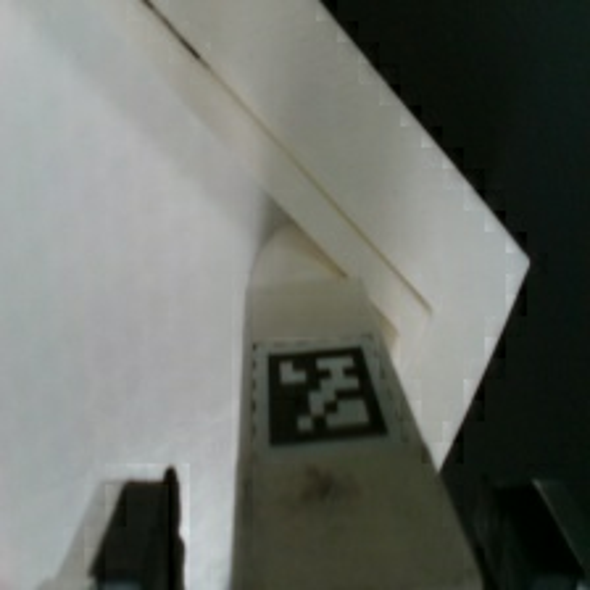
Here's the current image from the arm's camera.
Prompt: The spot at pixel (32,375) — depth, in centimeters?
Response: 13.5cm

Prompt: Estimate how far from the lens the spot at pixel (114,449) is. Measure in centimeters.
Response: 14.2cm

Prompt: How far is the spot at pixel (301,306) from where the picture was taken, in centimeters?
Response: 10.4cm

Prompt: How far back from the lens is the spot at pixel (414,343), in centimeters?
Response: 11.6cm

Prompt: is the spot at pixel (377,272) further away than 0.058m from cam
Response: yes

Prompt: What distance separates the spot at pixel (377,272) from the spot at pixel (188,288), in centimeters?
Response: 6.1cm

